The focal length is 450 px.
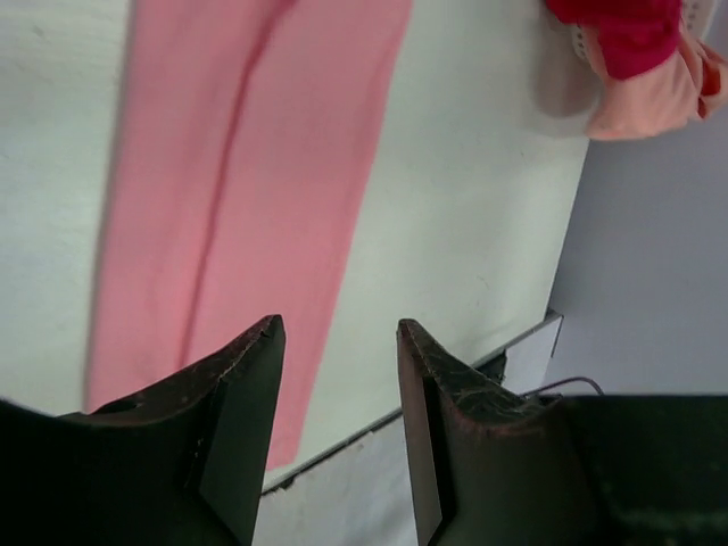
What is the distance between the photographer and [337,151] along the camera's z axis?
348 mm

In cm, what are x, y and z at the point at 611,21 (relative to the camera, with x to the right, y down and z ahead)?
(24.6, -24.6, 42.4)

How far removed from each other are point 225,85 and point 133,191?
0.084 meters

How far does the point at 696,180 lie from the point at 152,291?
0.711 meters

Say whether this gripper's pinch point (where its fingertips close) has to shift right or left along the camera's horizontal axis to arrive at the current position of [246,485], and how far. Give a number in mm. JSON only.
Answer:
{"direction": "left", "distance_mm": 21}

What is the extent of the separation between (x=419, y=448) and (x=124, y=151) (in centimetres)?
23.2

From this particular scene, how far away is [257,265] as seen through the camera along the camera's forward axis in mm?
335

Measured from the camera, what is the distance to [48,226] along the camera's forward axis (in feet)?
0.781

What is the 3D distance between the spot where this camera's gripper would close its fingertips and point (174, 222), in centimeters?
17.8

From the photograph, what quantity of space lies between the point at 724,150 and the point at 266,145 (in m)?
0.629

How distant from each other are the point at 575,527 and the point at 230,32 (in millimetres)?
294

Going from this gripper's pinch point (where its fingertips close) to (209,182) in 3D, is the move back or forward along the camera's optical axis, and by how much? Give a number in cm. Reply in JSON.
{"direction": "forward", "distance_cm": 13.6}

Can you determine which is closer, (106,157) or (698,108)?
(106,157)

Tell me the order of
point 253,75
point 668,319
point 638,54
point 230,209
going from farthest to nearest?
point 668,319
point 638,54
point 230,209
point 253,75

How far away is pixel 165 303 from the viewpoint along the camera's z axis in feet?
0.976

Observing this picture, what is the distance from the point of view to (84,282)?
0.260 m

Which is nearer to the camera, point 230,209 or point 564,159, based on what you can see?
point 230,209

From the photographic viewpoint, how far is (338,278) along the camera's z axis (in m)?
0.399

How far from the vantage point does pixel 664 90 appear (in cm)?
44.6

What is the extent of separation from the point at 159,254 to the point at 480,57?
1.127 ft

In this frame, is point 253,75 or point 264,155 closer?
point 253,75

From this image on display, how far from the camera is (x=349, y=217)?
382 mm

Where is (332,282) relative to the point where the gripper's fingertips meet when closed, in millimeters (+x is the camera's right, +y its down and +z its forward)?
(-15, -12, 247)

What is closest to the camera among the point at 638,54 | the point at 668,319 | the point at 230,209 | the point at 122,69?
the point at 122,69

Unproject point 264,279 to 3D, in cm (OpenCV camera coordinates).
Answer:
(-7.0, 0.1, 34.4)

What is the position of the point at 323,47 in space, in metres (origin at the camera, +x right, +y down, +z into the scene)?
(-0.022, -0.160, 0.309)

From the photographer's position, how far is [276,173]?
317mm
